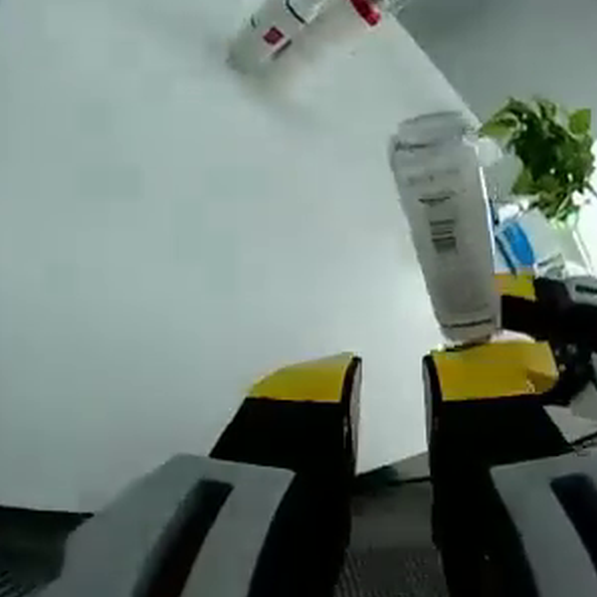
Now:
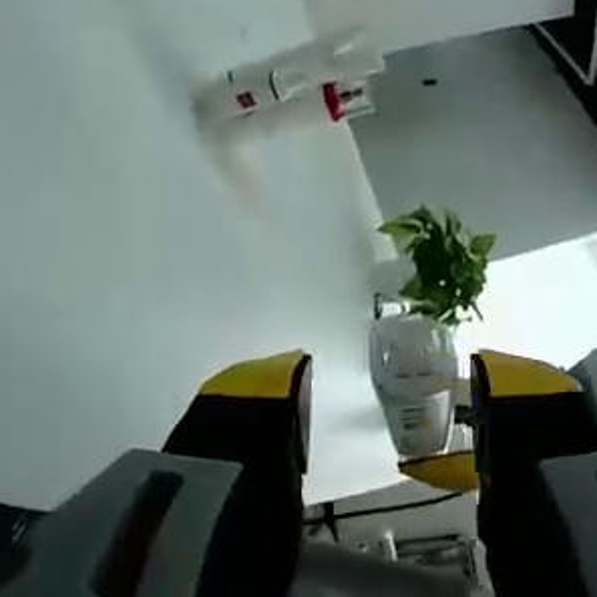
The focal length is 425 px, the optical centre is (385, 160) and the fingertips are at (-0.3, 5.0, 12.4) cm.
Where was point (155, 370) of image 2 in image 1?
[247, 327]
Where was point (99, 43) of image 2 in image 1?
[97, 34]
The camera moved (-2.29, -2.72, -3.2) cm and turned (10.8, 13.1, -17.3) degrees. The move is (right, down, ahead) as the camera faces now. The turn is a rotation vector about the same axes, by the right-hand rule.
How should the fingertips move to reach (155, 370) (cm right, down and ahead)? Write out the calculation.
Match in image 1: (247, 327)
Lens distortion: too large to triangulate
Estimated depth ≈ 21.9 cm
Right of the camera ≈ -14.7 cm
Down from the camera ≈ 13.5 cm
Offset = (right, down, depth) - fingertips = (-14.7, 13.5, 21.9) - (-0.3, 5.0, 12.4) = (-14.4, 8.5, 9.5) cm
Would the fingertips close on that exact spot? no
